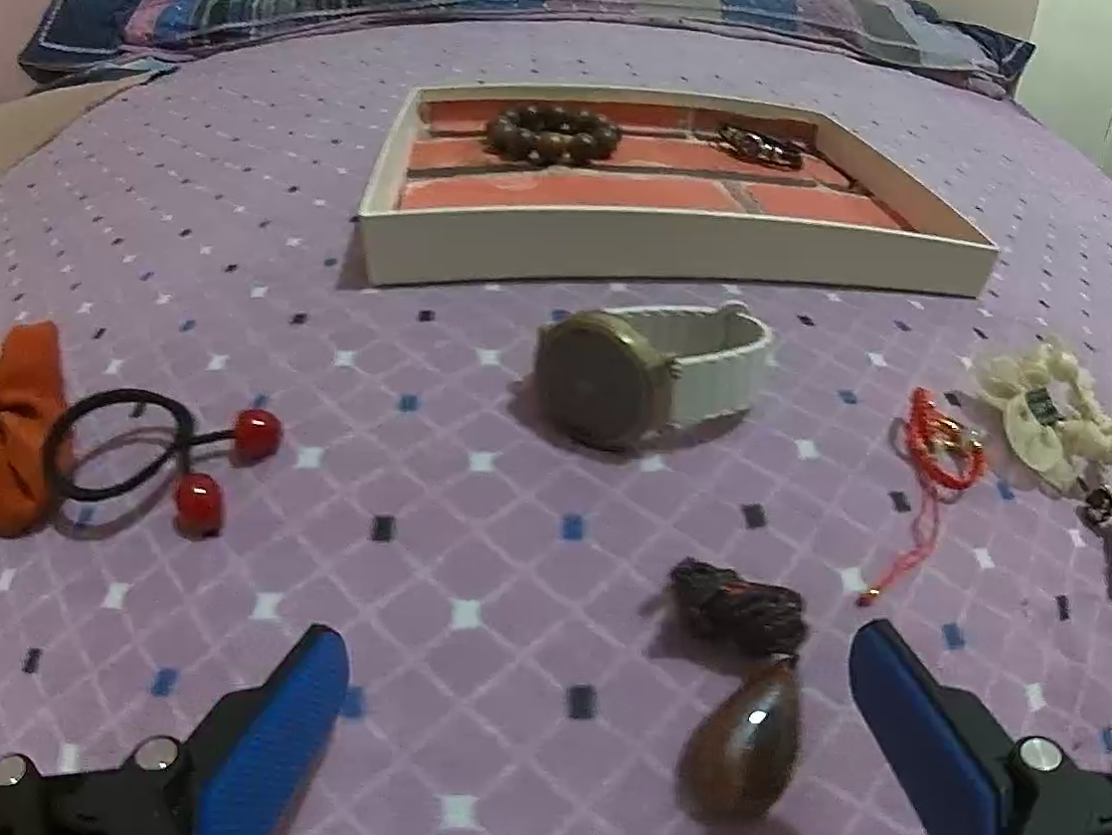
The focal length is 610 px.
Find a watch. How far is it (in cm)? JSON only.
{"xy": [645, 380], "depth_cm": 17.3}
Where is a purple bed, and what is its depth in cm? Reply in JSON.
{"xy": [197, 241], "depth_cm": 27.2}
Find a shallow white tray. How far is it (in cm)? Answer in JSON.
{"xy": [674, 256], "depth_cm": 25.8}
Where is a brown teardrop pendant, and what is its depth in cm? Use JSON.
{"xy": [739, 745], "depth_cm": 11.9}
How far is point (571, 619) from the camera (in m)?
0.149
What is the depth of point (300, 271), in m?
0.251
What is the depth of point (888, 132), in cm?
54.4
